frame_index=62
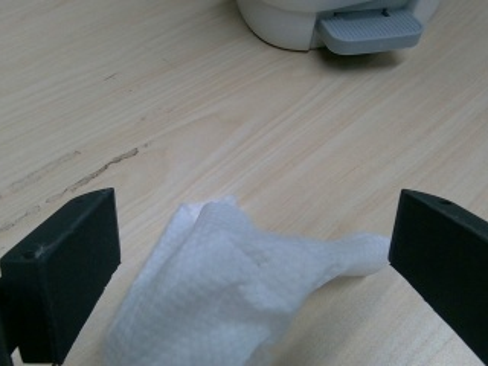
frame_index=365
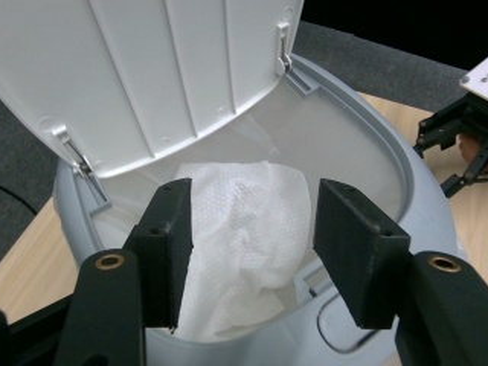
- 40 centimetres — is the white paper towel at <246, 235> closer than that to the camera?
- yes
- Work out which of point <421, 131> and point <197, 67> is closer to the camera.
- point <197, 67>
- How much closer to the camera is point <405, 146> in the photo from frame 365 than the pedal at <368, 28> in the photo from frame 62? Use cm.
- 4.6 centimetres
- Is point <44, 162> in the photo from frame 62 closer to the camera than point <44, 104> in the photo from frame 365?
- no
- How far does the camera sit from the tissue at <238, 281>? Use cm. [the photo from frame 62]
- approx. 11.4 centimetres
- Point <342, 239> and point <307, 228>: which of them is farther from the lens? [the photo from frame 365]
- point <307, 228>
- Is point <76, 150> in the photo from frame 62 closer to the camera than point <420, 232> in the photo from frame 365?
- no
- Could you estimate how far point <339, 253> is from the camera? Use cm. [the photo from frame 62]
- approx. 13.3 centimetres
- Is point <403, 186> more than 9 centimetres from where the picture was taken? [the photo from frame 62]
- yes
